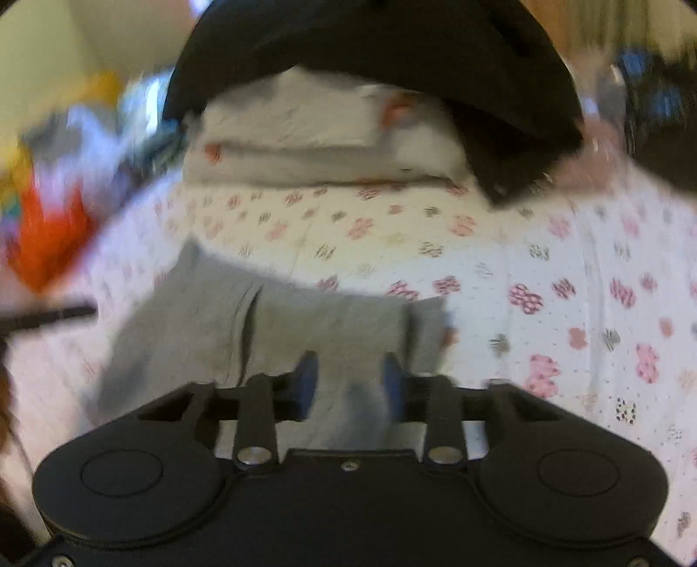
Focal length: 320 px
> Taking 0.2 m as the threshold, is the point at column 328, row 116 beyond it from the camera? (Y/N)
Y
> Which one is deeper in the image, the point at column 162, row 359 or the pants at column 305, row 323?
the point at column 162, row 359
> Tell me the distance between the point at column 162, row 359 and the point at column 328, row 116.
roughly 0.303 m
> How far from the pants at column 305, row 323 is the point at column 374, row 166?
roughly 0.234 m
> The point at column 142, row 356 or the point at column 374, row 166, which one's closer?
the point at column 142, row 356
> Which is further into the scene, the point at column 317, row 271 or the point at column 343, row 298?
the point at column 317, row 271
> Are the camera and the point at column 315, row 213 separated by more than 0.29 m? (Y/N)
Y
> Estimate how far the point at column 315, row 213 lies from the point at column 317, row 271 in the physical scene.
roughly 0.104 m
